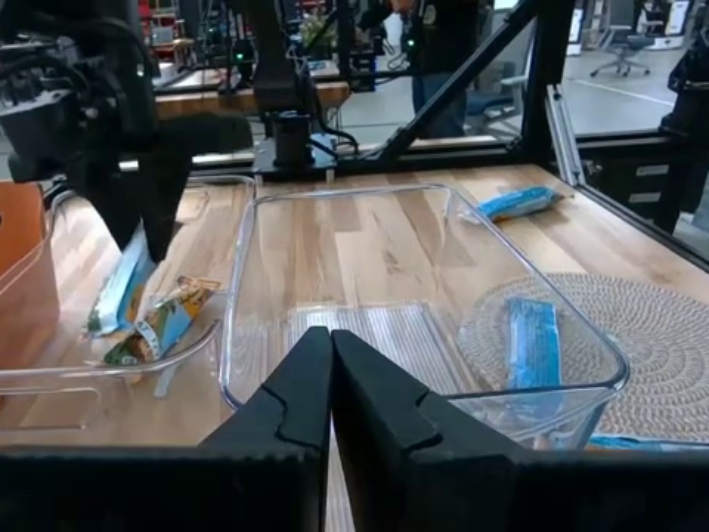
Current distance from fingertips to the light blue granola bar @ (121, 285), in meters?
0.262 meters
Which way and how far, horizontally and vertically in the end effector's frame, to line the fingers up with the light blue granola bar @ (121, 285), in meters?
0.133 meters to the left, then 0.069 meters down
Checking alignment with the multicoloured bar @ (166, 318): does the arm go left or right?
left
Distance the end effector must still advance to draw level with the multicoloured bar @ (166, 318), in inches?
9.6 inches
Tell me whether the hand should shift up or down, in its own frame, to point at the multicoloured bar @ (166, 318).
down
